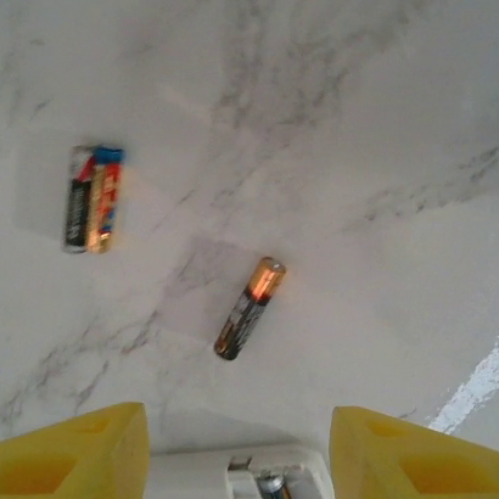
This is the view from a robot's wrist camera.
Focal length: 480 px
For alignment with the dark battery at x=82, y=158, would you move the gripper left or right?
Left, I think.
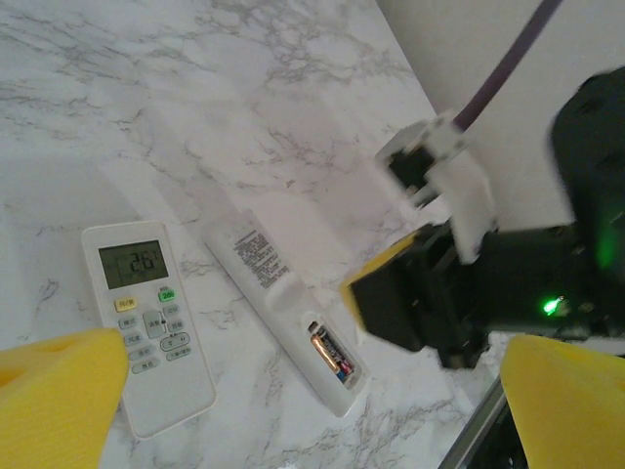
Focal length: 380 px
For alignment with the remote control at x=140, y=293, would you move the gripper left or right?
Left, I think.
